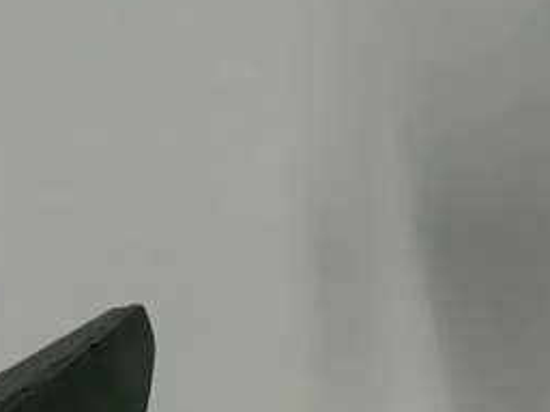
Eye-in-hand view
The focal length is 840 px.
**Depth-wise, pixel (x=37, y=204) or pixel (x=473, y=22): which comes first? Use a full sentence.**
Pixel (x=37, y=204) and pixel (x=473, y=22) differ in depth, and the closer of them is pixel (x=473, y=22).

**Check whether the distance from the camera to pixel (x=230, y=129) is below 10cm. (yes/no)**
No

**I want to know how far pixel (x=119, y=76) is from the camera. Round it. Use a full sentence.**
Pixel (x=119, y=76) lies at roughly 29cm from the camera.

**Next: depth of pixel (x=142, y=76) minus depth of pixel (x=447, y=26). Round it. Use a full sentence.**
Behind pixel (x=447, y=26), at a greater camera distance, sits pixel (x=142, y=76), by 8cm.

**Let me check the distance from pixel (x=447, y=26) to pixel (x=190, y=256). Round it. Use a full sentence.**
The Euclidean distance from pixel (x=447, y=26) to pixel (x=190, y=256) measures 11cm.

